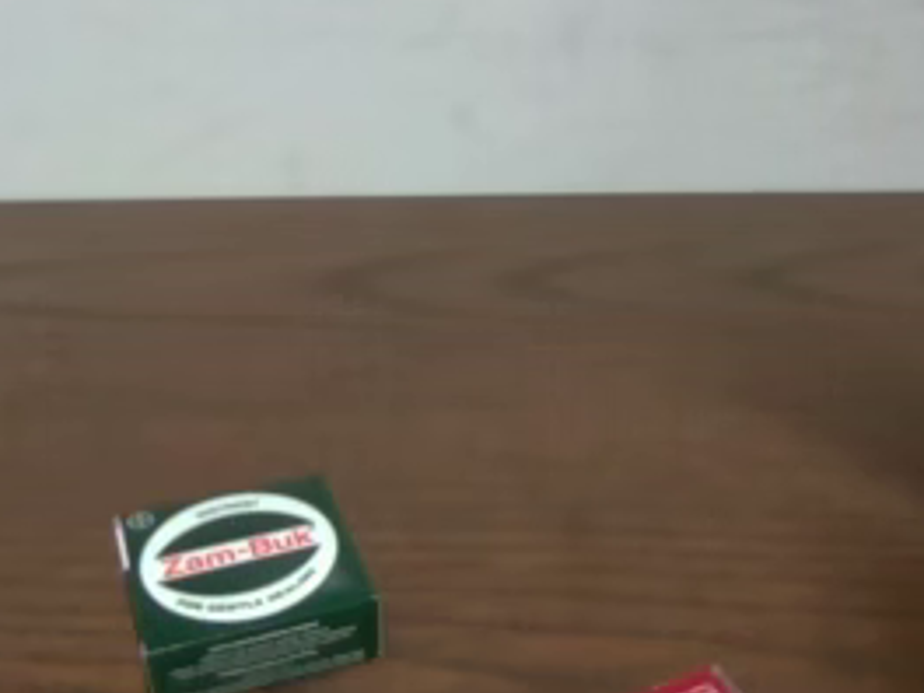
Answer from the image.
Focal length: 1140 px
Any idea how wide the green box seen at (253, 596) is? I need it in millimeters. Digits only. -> 62
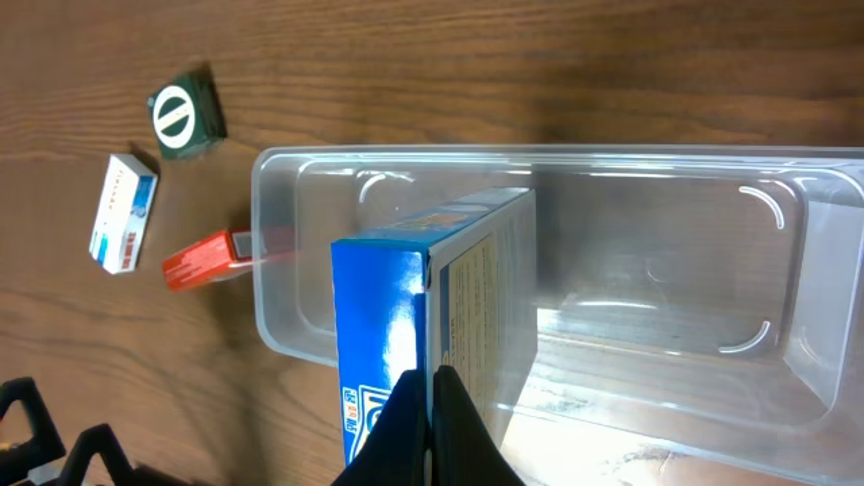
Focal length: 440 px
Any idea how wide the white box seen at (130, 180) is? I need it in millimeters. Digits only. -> 56
